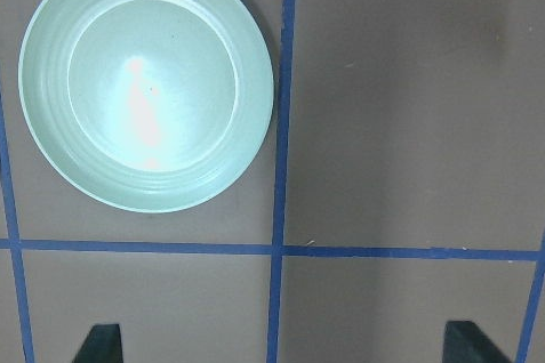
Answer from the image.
> In the gripper's frame, what's the up/down move from the current aim to the pale mint plate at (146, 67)?
A correction of 89 mm up.
> Looking at the gripper, is the pale mint plate off to its left or its right?
Hmm, left.
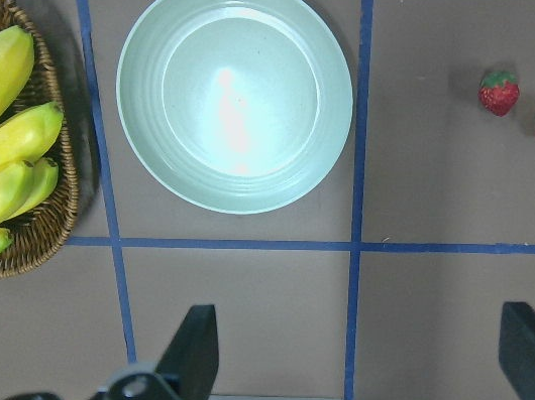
> In the gripper's frame, what's the up/down move from the current aim to the pale mint plate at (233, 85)?
A correction of 83 mm up.
> Looking at the gripper, is the pale mint plate off to its left or its right?
Hmm, left.
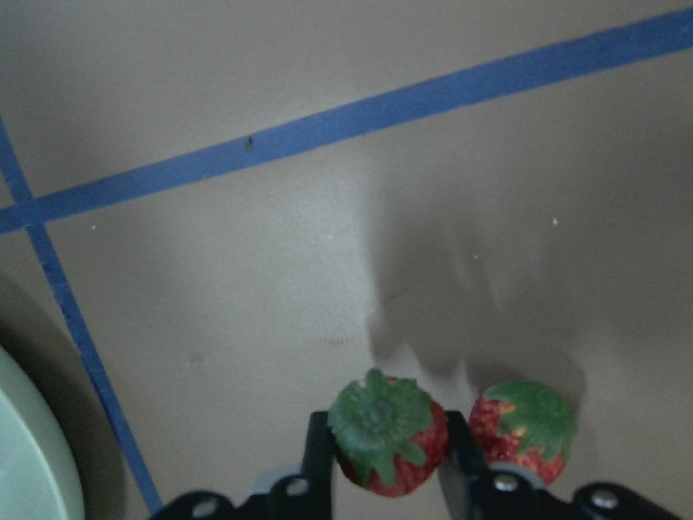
> In the gripper's frame, what's the up/down move from the current aim to the pale mint plate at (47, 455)?
A correction of 22 mm down.
> Looking at the gripper, is the pale mint plate off to its left or its right?
Hmm, left.
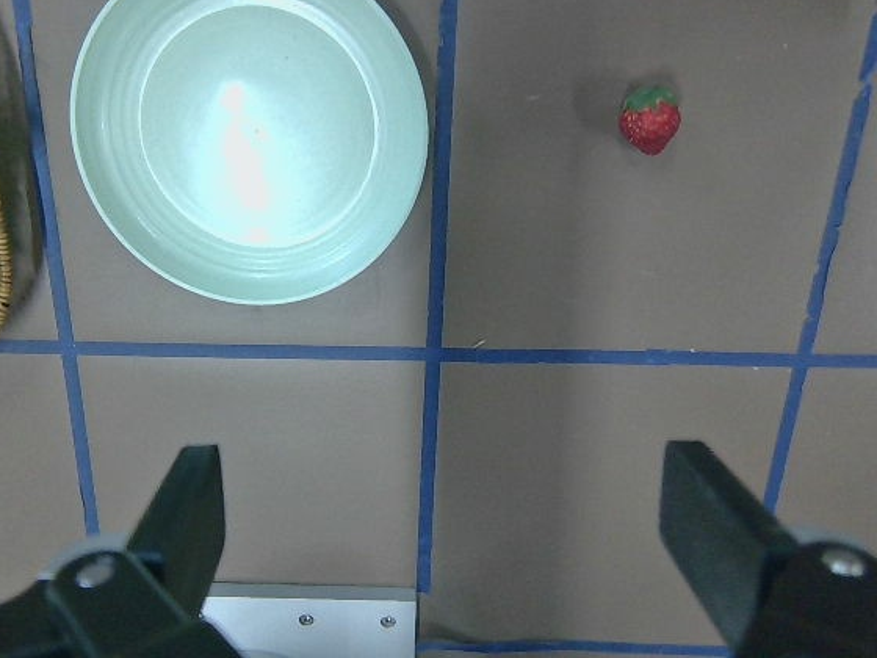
> In the gripper's frame, what's the up/down move from the current aim to the pale mint plate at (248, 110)?
A correction of 79 mm up.
> Looking at the gripper, is the pale mint plate off to its left or its right?
Hmm, left.
